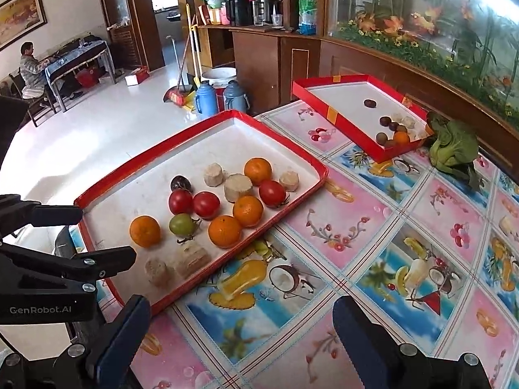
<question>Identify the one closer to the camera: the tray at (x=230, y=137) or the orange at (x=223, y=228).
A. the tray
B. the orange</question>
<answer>B</answer>
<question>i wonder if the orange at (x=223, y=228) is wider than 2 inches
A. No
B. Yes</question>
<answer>A</answer>
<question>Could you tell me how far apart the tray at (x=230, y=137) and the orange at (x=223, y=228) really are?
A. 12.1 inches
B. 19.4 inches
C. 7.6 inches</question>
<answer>C</answer>
